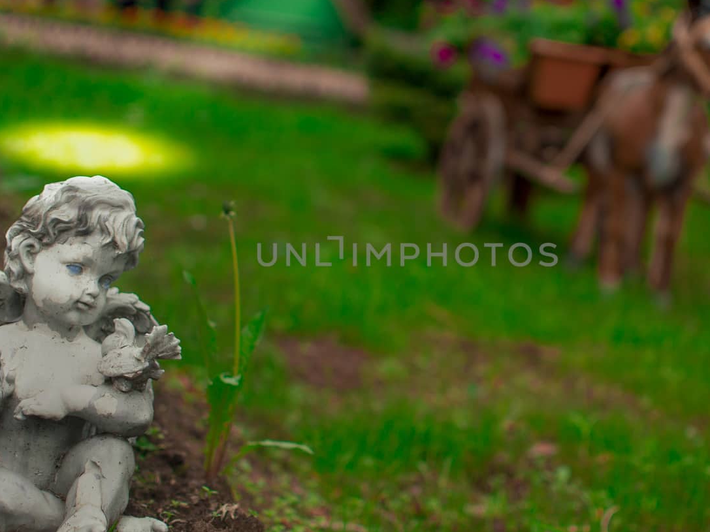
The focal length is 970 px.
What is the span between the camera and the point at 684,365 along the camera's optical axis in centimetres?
467

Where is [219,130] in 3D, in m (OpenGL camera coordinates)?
(-1.35, 1.35, -9.74)

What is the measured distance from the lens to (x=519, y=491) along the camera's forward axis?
3339 mm

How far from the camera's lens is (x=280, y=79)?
13.5m

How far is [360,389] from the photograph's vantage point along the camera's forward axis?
13.3 ft

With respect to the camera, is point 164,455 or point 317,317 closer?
point 164,455

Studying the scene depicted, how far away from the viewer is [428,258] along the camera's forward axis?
6179 mm

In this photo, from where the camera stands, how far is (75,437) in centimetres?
216

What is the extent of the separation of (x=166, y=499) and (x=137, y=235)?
0.80 metres

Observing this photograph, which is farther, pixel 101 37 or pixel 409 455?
pixel 101 37

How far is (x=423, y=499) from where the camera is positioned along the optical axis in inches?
126

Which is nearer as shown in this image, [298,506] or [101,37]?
[298,506]

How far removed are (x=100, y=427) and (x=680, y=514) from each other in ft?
6.44

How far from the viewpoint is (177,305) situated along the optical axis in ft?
14.2

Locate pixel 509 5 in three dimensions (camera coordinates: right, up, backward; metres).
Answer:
(1.08, 1.83, -6.71)

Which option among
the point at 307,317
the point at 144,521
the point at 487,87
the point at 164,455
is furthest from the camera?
the point at 487,87

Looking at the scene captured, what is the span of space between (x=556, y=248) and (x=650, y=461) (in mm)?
3653

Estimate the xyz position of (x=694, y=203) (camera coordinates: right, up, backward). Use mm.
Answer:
(3558, 656, -9969)

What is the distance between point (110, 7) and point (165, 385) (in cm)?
1542

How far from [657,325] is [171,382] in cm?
285

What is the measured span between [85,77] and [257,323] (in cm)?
940

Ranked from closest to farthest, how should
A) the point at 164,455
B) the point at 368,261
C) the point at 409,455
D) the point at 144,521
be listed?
the point at 144,521, the point at 164,455, the point at 409,455, the point at 368,261

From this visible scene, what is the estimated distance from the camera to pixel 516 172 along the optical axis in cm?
755
